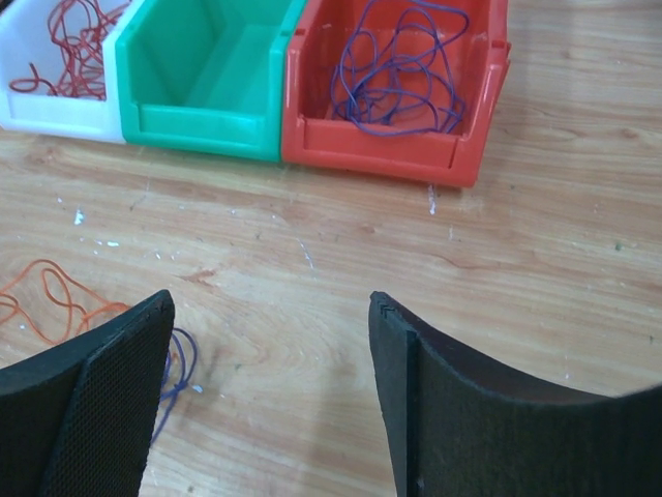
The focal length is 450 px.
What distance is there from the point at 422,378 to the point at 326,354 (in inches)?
6.43

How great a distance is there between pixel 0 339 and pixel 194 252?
0.457ft

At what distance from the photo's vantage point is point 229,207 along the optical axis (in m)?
0.306

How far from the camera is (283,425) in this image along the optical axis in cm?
23.5

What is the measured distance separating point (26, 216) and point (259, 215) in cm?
18.6

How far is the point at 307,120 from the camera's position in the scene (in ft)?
0.907

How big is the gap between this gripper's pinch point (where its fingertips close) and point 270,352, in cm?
11.5

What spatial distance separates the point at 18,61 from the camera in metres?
0.326

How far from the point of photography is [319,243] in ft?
0.941

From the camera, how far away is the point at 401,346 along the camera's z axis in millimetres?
107

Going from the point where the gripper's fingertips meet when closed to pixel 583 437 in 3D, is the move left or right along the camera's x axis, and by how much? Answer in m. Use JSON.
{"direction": "right", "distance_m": 0.047}

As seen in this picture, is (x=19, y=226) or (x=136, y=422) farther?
(x=19, y=226)

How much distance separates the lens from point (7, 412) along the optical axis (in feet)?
0.186

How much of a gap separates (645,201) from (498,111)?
10.8 cm

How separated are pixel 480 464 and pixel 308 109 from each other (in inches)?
10.21

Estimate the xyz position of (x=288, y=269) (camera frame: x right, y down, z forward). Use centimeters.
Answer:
(-2.8, 1.3, 27.9)

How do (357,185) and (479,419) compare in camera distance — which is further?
(357,185)

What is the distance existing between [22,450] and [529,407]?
6.8cm

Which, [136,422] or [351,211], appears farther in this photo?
[351,211]

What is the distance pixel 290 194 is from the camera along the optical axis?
0.308 m

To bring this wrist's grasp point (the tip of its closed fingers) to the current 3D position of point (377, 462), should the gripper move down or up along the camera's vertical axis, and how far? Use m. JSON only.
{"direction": "down", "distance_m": 0.087}

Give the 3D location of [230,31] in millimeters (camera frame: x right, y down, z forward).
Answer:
(-93, -199, 398)

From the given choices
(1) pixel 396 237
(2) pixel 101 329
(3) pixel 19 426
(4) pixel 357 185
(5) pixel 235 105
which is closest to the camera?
(3) pixel 19 426

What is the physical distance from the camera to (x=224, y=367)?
252 millimetres

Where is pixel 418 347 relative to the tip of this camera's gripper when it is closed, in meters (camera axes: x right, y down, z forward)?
(0.039, 0.003, -0.050)

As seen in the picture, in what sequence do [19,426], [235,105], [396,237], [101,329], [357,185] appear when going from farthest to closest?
1. [235,105]
2. [357,185]
3. [396,237]
4. [101,329]
5. [19,426]

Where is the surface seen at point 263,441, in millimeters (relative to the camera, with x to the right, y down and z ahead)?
(-36, 101, 231)
